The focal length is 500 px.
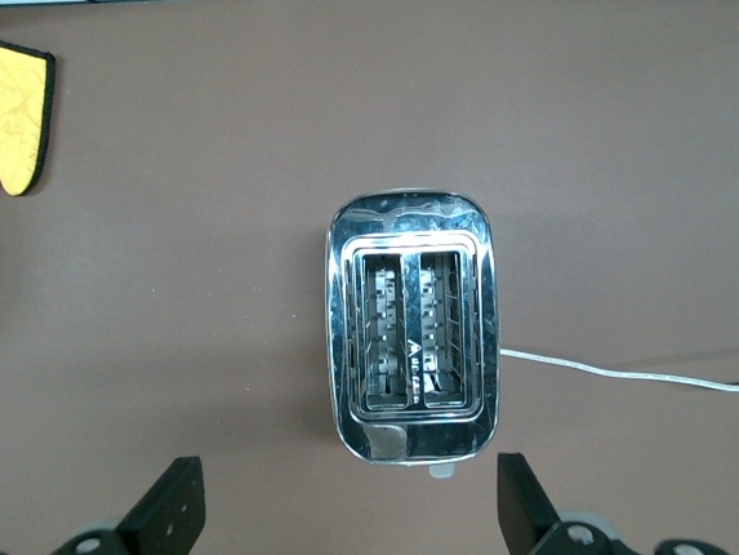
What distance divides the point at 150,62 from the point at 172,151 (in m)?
0.12

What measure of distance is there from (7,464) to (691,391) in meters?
0.88

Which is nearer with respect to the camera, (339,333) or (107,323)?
(339,333)

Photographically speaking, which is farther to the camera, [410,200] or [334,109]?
[334,109]

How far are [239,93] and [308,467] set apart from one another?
482 millimetres

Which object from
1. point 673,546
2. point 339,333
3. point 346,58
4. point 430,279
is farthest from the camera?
point 346,58

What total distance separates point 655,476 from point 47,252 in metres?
0.82

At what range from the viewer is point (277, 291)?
2.077 ft

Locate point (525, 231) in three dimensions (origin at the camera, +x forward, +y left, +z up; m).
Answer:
(0.621, -0.196, 0.057)

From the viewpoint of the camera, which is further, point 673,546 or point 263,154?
point 263,154

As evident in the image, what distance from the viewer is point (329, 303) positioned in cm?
44.9

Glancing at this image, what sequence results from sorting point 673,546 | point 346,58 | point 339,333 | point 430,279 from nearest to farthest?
1. point 673,546
2. point 339,333
3. point 430,279
4. point 346,58

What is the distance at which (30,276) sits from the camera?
64.2cm

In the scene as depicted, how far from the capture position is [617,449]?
0.62 metres

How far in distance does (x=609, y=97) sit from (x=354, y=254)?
1.361ft

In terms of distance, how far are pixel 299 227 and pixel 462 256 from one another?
257mm

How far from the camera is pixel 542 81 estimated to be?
621 millimetres

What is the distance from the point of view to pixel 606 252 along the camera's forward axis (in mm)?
618

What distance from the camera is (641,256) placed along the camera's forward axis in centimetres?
61.6

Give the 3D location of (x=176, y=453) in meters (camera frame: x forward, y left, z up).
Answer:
(0.637, 0.246, -0.224)

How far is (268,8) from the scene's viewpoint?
25.00 inches

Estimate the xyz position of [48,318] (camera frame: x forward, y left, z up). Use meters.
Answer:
(0.641, 0.409, -0.052)

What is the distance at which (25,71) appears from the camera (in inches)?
24.79
